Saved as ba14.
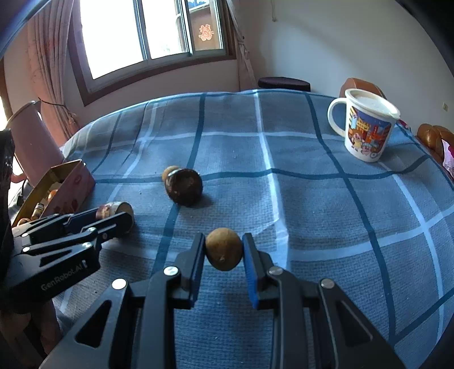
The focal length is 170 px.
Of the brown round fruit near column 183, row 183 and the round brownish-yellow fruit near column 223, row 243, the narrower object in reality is the round brownish-yellow fruit.
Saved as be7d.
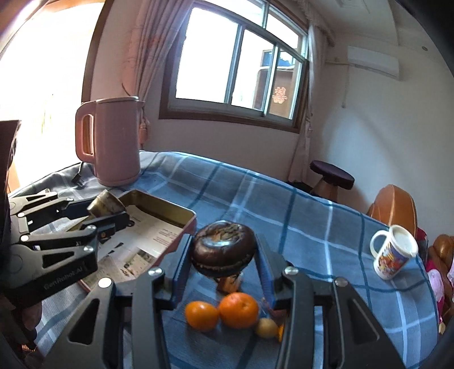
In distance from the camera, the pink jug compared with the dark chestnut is farther.
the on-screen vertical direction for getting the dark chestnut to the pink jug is up
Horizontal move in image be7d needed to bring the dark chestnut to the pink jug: left.
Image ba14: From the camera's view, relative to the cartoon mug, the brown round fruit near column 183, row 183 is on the left.
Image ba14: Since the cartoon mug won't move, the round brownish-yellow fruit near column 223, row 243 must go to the right in the image to meet it.
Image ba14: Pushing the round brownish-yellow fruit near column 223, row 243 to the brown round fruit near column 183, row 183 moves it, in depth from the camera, farther
